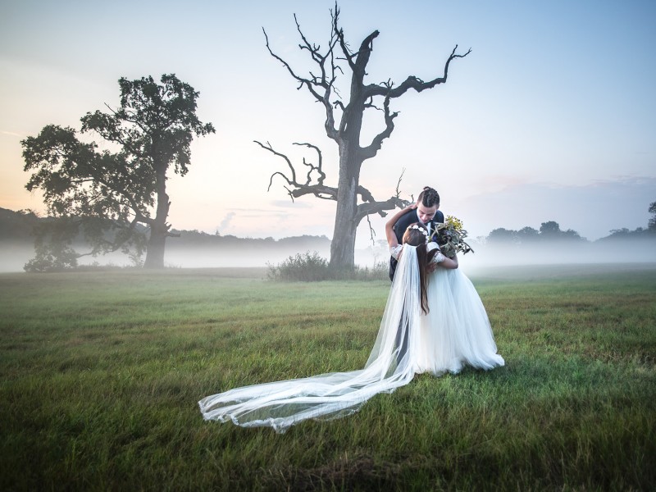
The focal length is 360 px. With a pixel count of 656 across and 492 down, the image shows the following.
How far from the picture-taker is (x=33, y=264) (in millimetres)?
25141

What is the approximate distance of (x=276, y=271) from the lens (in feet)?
79.7

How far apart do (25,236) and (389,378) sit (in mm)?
28743

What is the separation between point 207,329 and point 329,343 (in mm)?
3048

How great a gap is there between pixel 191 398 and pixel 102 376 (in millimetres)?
1555

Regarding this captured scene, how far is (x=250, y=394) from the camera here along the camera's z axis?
12.5ft

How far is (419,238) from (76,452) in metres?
4.19

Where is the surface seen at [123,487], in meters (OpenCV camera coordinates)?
(-1.31, 1.55, 2.33)

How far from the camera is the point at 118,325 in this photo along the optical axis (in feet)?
29.1

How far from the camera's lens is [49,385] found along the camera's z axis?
4.20 m

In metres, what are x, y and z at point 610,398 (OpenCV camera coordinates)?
(2.82, 1.52, 3.64)

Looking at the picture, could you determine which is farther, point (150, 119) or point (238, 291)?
point (150, 119)

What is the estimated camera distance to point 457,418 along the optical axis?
325 cm

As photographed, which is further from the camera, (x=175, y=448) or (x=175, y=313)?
(x=175, y=313)

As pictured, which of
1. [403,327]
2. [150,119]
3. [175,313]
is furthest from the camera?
[150,119]

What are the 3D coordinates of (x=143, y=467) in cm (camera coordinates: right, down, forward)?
(-130, 156, 256)

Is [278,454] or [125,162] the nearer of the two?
[278,454]

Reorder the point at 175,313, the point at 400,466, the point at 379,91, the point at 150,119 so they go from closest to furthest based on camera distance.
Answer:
the point at 400,466, the point at 175,313, the point at 379,91, the point at 150,119

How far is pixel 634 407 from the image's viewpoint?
11.1 feet

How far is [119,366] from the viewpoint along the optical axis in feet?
16.8

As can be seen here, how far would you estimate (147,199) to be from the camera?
28.3 meters

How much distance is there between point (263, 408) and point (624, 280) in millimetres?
22493

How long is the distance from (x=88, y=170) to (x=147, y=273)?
849 cm
